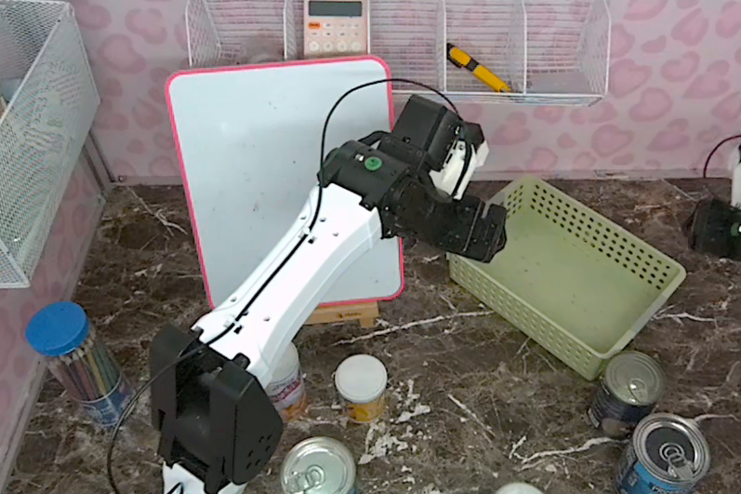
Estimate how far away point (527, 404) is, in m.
0.955
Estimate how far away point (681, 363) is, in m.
0.999
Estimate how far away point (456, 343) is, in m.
1.019
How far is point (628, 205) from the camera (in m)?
1.193
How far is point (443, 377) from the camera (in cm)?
98.8
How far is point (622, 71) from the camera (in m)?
1.113
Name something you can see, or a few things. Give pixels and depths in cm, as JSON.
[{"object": "small yellow white-lid can", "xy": [362, 380], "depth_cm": 90.7}, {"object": "blue lid pencil jar", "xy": [60, 333], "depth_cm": 80.0}, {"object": "yellow black utility knife", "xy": [462, 58], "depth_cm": 100.3}, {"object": "white pink calculator", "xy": [332, 25], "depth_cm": 97.0}]
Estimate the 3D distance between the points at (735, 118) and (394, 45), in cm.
60.1
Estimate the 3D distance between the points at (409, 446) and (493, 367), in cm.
16.8
